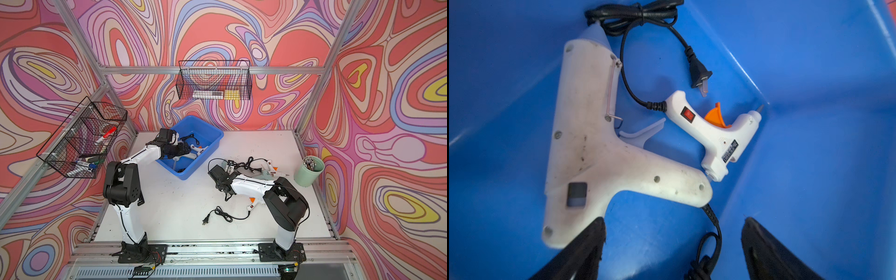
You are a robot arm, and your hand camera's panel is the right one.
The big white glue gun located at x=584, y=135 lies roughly 8.3 centimeters from the fingertips.
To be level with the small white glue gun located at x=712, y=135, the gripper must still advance 9.7 centimeters.
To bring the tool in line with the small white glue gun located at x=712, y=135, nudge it right.
